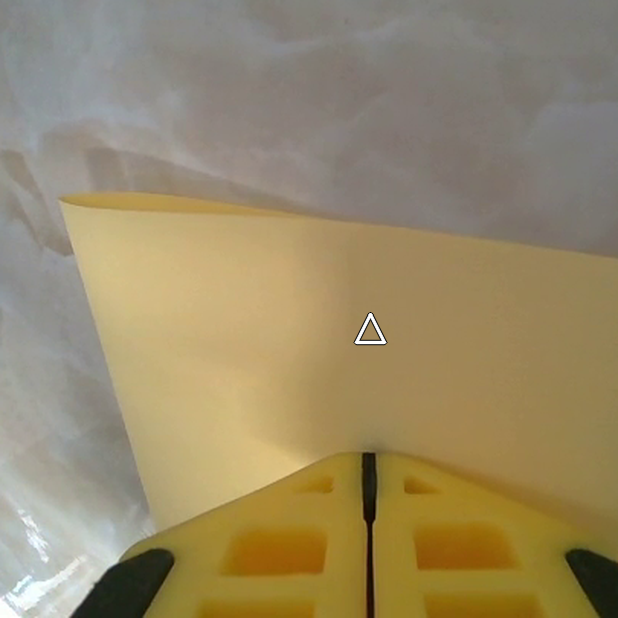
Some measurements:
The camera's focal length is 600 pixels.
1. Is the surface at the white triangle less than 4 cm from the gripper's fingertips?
Yep.
